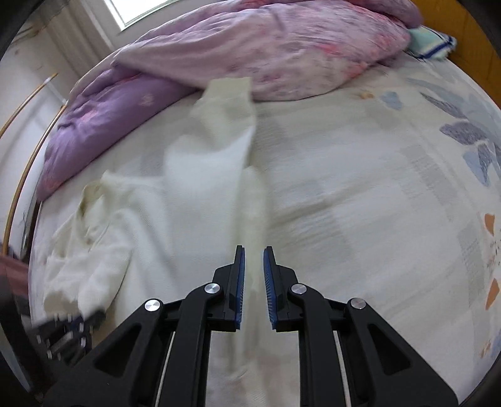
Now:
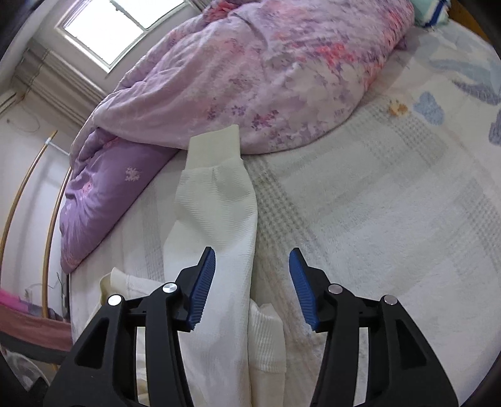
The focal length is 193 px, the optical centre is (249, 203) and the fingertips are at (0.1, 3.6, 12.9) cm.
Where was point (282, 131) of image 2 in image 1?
[281, 87]
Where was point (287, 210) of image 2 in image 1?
[276, 132]
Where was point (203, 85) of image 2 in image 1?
[232, 47]
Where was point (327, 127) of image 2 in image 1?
[312, 93]
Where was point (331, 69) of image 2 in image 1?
[325, 58]
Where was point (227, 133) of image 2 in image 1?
[241, 81]
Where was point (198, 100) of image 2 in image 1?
[226, 56]
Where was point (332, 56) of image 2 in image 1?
[328, 51]
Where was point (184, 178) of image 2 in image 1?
[200, 104]
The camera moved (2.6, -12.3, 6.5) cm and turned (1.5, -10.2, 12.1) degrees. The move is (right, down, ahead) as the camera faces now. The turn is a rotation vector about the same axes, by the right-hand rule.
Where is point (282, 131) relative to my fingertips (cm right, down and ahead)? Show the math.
Match in image 1: (281, 87)
Lens distortion: too large to triangulate
Depth ≈ 22.6 cm
Right of the camera ≈ 4.1 cm
Down from the camera ≈ -9.1 cm
From the fingertips = (right, down, depth) − fingertips = (4.1, -9.1, 22.6) − (0.1, 3.6, 12.9) = (4.0, -12.7, 9.7) cm
Would the fingertips close on that exact spot? no
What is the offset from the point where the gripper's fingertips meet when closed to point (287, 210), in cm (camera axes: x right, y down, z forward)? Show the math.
Match in image 1: (276, 132)
Lens distortion: too large to triangulate
Depth ≈ 21.0 cm
Right of the camera = (x − centre x) × depth ÷ focal length = (287 − 249) × 21.0 ÷ 193 = 4.1 cm
Down from the camera = (y − centre y) × depth ÷ focal length = (210 − 203) × 21.0 ÷ 193 = 0.8 cm
From the fingertips = (right, down, depth) − fingertips = (4.1, 0.8, 21.0) − (0.1, 3.6, 12.9) = (4.0, -2.8, 8.1) cm
Would the fingertips close on that exact spot? no
